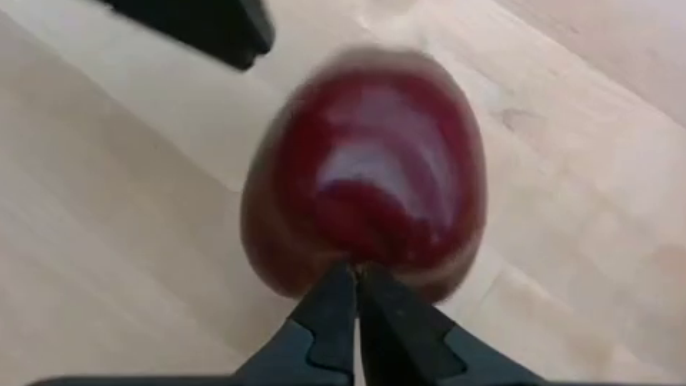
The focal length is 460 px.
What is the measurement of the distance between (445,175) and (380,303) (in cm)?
4.3

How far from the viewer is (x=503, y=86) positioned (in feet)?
0.681

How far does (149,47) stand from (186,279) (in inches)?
4.19

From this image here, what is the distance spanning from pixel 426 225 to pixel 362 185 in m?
0.018

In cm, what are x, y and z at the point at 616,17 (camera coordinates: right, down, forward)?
(12.4, -7.9, 21.6)

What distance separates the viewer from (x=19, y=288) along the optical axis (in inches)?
7.23

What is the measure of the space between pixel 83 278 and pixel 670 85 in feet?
0.868

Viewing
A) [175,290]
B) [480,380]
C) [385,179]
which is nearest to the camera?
[480,380]

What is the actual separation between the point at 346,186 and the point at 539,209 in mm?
119

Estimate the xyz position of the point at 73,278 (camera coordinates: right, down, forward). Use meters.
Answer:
(-0.111, 0.035, 0.185)

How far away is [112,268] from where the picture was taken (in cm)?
18.7

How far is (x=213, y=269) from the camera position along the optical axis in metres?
0.188

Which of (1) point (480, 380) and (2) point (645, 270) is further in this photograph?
(2) point (645, 270)

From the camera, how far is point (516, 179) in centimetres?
19.9

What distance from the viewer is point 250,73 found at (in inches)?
8.11

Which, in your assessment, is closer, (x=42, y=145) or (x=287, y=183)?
(x=287, y=183)

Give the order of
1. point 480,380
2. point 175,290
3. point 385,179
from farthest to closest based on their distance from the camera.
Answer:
point 175,290
point 385,179
point 480,380

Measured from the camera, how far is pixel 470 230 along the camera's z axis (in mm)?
119

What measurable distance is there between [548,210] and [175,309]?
158mm

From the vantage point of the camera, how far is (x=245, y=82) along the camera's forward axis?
205 mm

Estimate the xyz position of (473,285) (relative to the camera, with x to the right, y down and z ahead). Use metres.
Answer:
(0.052, 0.037, 0.189)

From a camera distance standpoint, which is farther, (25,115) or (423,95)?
(25,115)

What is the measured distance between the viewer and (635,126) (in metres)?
0.205
